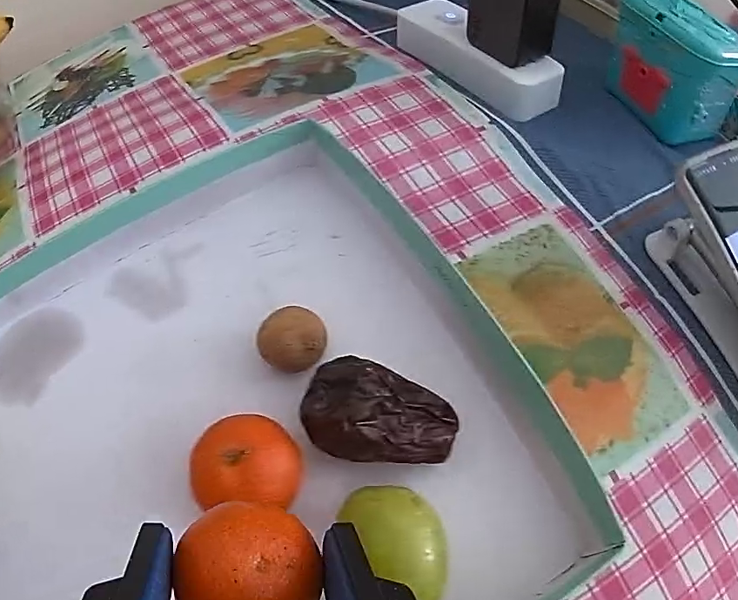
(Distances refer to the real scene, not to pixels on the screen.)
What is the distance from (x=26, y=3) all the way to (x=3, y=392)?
14.22 inches

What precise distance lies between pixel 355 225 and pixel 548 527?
0.16 metres

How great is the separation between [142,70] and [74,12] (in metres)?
0.12

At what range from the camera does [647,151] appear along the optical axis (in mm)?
300

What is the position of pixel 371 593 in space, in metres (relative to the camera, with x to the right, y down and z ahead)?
(0.002, 0.050, 0.083)

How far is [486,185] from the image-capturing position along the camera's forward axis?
276mm

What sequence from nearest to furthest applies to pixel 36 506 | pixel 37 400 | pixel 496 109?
pixel 36 506 → pixel 37 400 → pixel 496 109

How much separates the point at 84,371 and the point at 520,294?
200mm

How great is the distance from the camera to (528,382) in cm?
18.5

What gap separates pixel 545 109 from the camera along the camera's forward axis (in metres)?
0.32

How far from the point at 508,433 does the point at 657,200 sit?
17.9 cm

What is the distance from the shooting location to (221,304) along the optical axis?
23.0cm

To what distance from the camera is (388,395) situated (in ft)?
0.58

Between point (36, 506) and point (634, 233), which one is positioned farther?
point (634, 233)

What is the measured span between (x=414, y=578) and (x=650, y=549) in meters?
0.11

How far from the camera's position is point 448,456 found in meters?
0.18

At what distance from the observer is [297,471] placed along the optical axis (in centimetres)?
16.8

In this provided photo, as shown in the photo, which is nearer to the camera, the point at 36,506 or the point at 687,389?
the point at 36,506

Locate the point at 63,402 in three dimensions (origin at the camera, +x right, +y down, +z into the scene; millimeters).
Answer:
(-133, 42, 203)

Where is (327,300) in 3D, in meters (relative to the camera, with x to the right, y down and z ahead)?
(-0.018, 0.000, 0.231)

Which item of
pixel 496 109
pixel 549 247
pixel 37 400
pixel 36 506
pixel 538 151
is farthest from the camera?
pixel 496 109

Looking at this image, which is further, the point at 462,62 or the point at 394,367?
the point at 462,62

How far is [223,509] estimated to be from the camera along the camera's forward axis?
109mm
